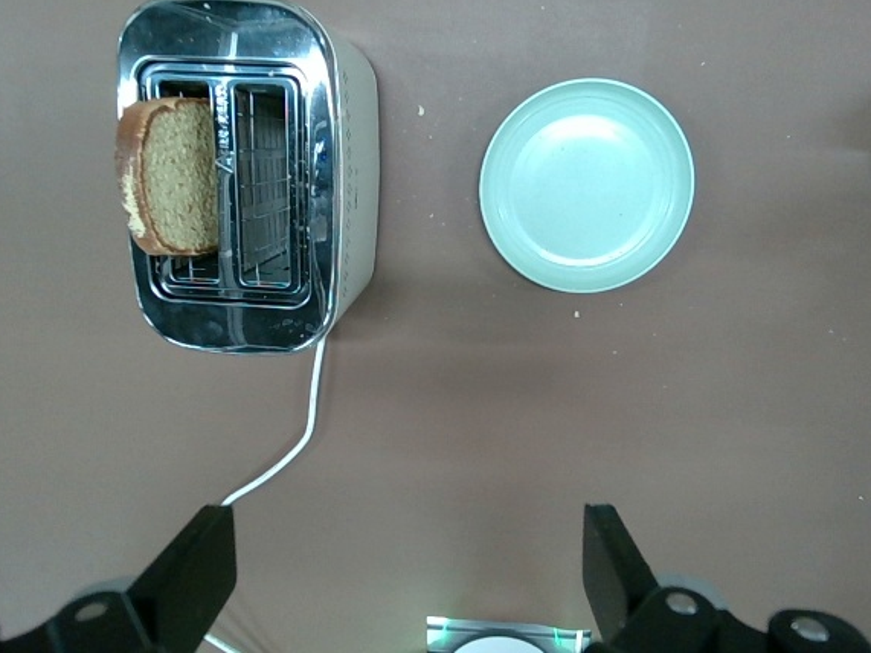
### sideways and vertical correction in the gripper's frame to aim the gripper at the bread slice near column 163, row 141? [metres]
0.173 m left, 0.141 m up

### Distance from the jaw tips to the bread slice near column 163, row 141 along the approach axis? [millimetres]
226 mm

